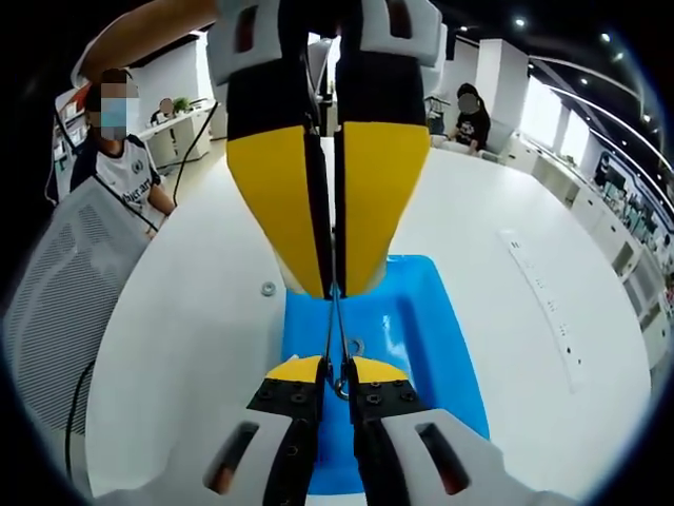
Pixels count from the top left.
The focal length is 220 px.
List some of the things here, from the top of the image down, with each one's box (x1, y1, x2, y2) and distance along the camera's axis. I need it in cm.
green potted plant: [174, 97, 190, 114], 220.1 cm
white cabinet: [210, 103, 227, 140], 306.7 cm
white cabinet: [173, 110, 211, 161], 226.8 cm
gray mesh chair: [480, 119, 514, 163], 153.4 cm
blue plastic tray: [282, 256, 489, 494], 19.3 cm
metal ring: [261, 281, 276, 297], 21.8 cm

